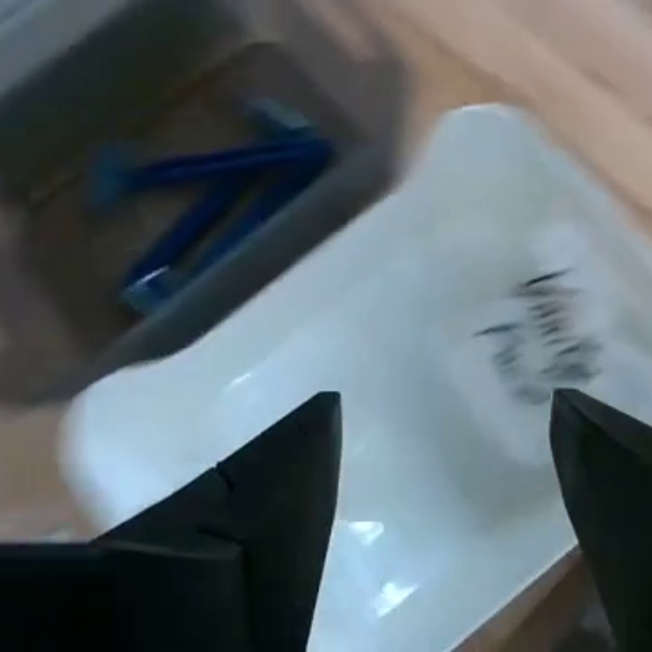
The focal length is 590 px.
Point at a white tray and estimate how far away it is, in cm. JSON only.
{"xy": [451, 533], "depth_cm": 25.5}
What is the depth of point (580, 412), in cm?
9.4
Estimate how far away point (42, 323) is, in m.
0.292
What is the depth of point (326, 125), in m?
0.300
